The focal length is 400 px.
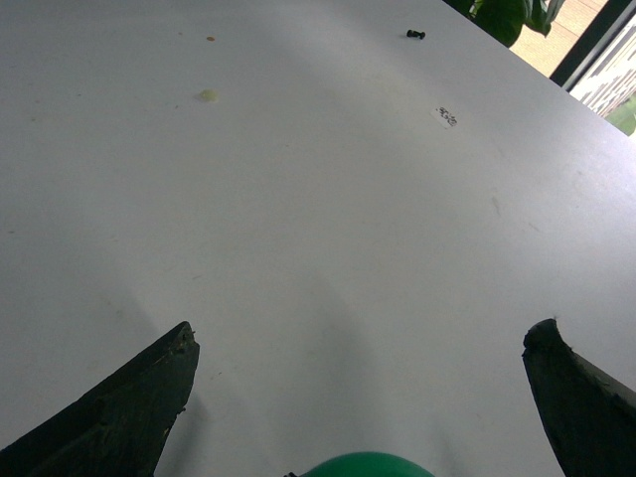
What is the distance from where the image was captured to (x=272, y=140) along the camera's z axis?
20.8cm

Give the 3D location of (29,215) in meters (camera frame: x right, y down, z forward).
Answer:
(-0.111, -0.011, 0.148)

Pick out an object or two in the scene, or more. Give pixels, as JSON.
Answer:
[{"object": "green button", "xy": [366, 465]}]

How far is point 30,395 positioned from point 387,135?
0.206 meters

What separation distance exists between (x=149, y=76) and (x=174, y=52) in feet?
0.100

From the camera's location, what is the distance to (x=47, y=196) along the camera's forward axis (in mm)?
155

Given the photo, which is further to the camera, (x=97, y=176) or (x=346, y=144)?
(x=346, y=144)

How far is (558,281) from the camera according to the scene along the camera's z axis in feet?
0.666

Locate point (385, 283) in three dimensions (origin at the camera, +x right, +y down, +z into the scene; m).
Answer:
(0.026, 0.017, 0.172)

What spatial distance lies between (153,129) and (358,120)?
11.6cm

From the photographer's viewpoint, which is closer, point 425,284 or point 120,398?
point 120,398

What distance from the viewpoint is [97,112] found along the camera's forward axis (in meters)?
0.188

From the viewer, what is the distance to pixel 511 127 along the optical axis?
0.930 ft

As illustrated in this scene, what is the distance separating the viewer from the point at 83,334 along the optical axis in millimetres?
127

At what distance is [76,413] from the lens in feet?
0.224

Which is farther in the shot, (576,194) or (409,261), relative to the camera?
(576,194)

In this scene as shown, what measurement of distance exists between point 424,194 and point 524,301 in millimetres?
74

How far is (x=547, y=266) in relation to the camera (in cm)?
20.7
